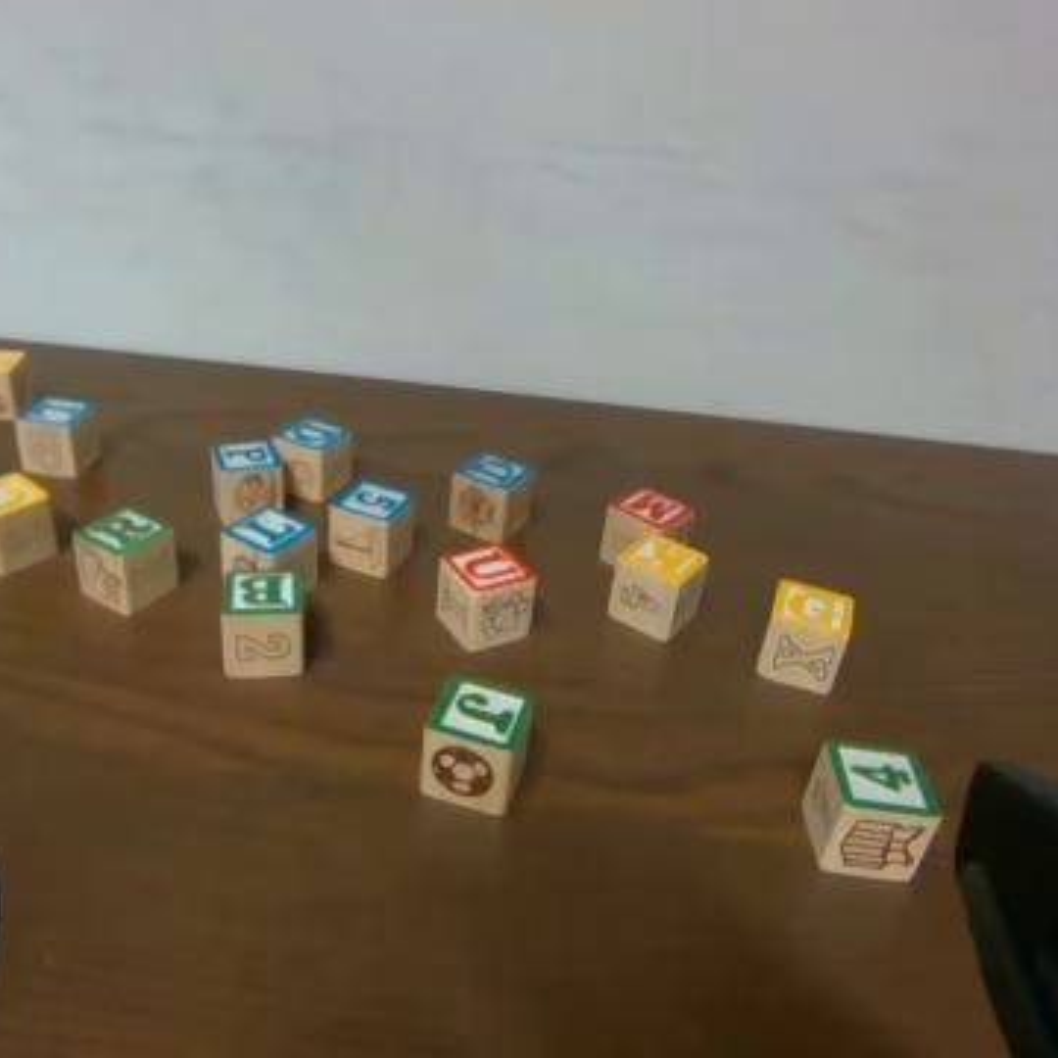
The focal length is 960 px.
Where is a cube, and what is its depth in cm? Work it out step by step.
Pixel: (477, 724)
Edge pixels: (459, 802), (491, 683)
Apparent size = sqrt((491 - 459)^2 + (802 - 683)^2) = 123 px
Actual size ≈ 4.1 cm
Distance = focal length * actual size / apparent size = 960 * 4.1 / 123 = 32.0 cm
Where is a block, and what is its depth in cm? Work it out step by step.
Pixel: (871, 803)
Edge pixels: (862, 877), (881, 749)
Apparent size = sqrt((881 - 862)^2 + (877 - 749)^2) = 129 px
Actual size ≈ 4.1 cm
Distance = focal length * actual size / apparent size = 960 * 4.1 / 129 = 30.5 cm
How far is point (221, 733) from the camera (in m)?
0.34
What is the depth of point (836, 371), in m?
0.59
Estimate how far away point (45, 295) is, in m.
0.63
